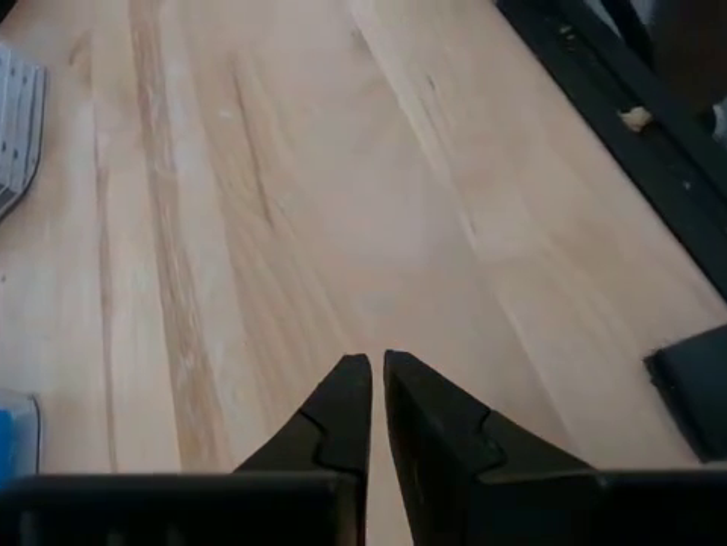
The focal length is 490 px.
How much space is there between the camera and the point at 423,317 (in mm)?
154

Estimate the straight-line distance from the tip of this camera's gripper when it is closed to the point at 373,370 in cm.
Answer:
4.8

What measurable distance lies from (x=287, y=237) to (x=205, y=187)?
67mm

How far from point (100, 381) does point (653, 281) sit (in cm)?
23.4

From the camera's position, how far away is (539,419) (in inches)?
5.06

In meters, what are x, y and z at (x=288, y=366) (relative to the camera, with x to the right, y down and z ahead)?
(-0.027, 0.034, 0.175)

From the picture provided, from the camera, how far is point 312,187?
0.643ft

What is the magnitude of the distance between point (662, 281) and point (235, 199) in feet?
0.542

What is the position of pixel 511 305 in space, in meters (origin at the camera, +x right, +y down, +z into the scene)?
(0.041, 0.009, 0.141)

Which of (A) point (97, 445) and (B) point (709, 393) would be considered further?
(A) point (97, 445)

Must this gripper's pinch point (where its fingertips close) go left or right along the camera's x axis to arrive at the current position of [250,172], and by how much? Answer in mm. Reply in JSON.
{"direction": "left", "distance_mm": 53}

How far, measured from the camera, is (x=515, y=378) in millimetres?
135

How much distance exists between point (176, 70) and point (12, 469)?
0.240 m

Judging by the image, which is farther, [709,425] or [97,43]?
[97,43]

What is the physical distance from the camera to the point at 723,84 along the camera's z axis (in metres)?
0.132

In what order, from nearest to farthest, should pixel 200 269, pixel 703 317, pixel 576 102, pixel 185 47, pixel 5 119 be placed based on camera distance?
pixel 703 317 < pixel 576 102 < pixel 200 269 < pixel 185 47 < pixel 5 119

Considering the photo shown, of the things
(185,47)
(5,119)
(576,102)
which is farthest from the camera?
(5,119)

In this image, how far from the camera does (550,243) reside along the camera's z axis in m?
0.141

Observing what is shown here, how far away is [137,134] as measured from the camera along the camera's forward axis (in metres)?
0.286

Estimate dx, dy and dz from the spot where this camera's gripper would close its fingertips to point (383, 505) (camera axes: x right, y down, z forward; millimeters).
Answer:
(4, 47, 32)

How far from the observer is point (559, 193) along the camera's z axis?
14.4 cm

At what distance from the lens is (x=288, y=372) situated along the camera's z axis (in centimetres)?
17.4

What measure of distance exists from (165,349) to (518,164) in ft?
0.536

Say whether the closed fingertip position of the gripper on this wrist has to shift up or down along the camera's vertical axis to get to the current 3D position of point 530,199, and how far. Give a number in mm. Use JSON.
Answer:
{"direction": "up", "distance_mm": 42}

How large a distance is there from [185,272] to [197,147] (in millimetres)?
69

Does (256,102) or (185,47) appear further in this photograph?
(185,47)

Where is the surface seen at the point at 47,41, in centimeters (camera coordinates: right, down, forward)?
(-28.8, -21.1, 42.6)
